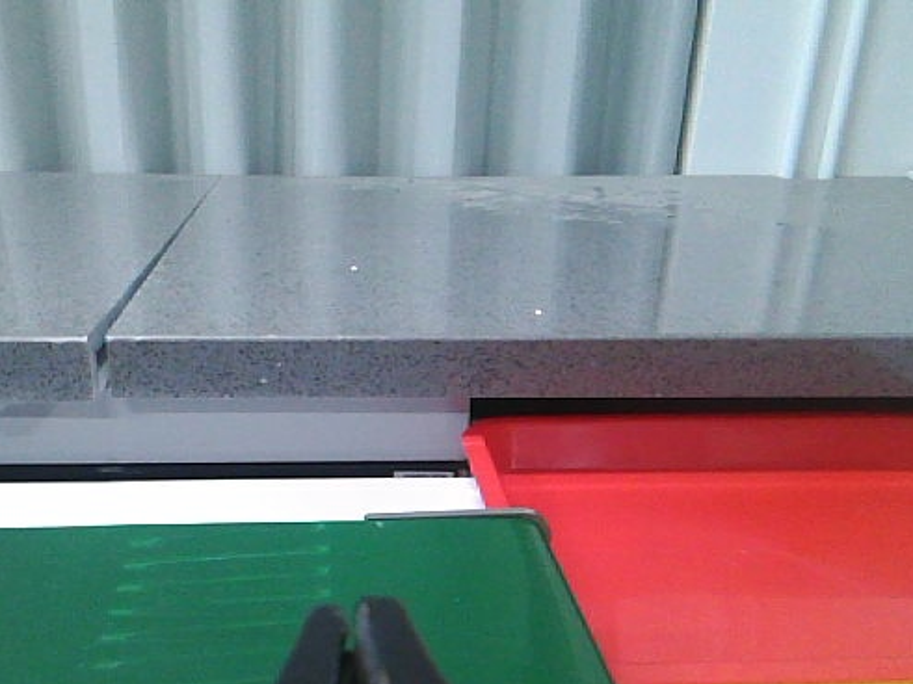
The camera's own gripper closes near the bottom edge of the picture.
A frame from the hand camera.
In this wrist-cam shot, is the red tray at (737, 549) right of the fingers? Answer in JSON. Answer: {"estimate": true}
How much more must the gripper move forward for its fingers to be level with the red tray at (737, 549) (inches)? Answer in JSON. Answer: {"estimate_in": 13.4}
